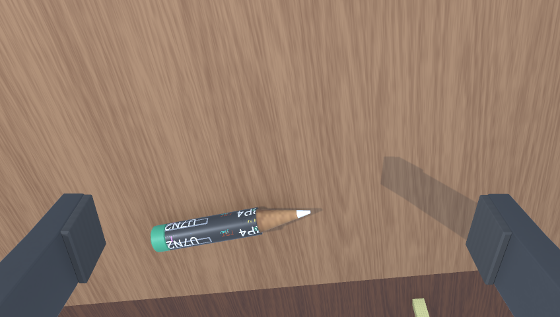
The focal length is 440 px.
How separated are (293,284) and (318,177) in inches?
4.14

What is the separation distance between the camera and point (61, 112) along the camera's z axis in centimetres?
26.7

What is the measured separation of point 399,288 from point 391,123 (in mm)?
1579

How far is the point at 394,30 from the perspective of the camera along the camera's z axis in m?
0.234

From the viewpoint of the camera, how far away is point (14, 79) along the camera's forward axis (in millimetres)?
256

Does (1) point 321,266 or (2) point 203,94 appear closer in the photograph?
(2) point 203,94

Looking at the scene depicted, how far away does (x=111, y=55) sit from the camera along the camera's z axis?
9.69 inches

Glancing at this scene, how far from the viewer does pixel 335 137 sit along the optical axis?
0.888 feet

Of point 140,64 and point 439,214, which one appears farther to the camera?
point 439,214

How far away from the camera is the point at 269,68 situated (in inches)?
9.74

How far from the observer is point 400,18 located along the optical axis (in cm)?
23.0

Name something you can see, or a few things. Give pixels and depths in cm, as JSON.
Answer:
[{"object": "marker", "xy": [220, 228], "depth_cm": 29.3}]

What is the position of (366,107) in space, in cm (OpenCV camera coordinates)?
(5.1, -3.0, 25.9)

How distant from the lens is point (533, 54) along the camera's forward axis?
9.40 inches

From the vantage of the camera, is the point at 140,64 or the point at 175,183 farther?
the point at 175,183

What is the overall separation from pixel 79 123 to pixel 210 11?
110 millimetres

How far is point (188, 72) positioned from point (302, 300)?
1636mm

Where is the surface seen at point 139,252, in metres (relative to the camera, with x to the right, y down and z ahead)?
(-0.106, 0.071, 0.331)
